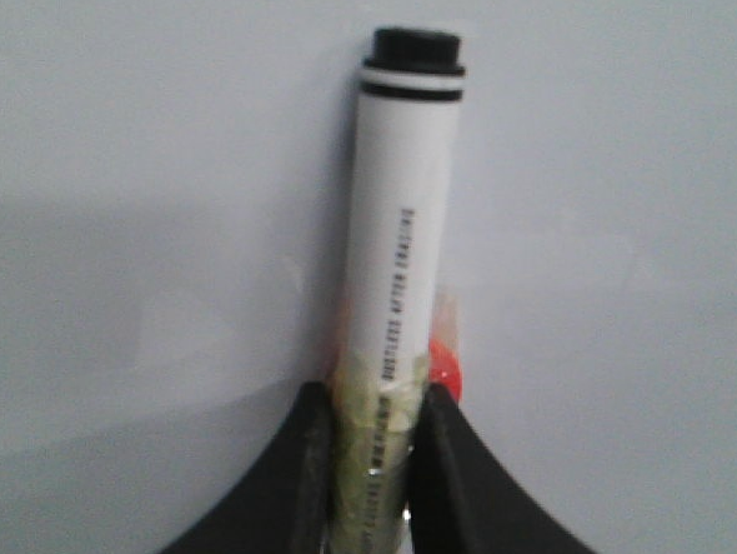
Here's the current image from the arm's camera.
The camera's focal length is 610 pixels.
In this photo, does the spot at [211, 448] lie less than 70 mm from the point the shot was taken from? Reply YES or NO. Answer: NO.
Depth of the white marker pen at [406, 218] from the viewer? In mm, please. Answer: 95 mm.
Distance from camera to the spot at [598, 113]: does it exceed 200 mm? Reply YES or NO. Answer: NO.
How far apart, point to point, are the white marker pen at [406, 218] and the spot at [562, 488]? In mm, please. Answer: 96 mm.
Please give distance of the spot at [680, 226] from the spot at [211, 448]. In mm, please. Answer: 102 mm.
